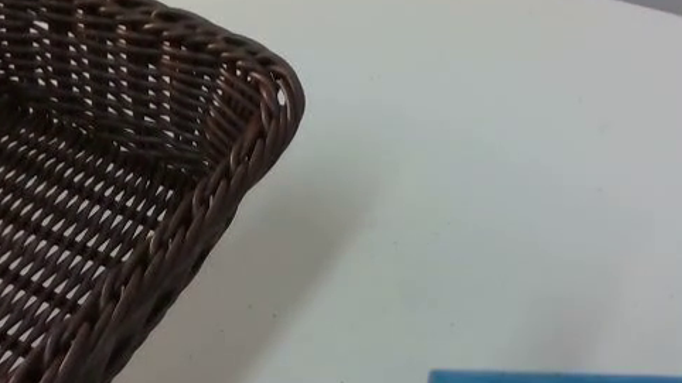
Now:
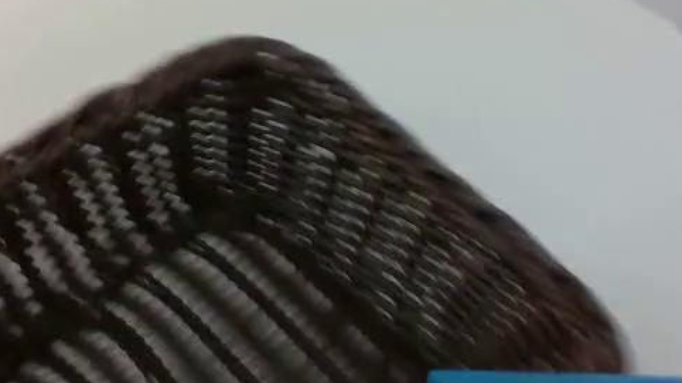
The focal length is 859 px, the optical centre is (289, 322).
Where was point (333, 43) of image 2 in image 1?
hidden
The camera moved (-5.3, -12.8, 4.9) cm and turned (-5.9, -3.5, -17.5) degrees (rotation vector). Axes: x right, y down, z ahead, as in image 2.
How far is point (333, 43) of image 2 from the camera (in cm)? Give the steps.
Match in image 1: hidden, so can't triangulate
Estimated depth ≈ 56.8 cm
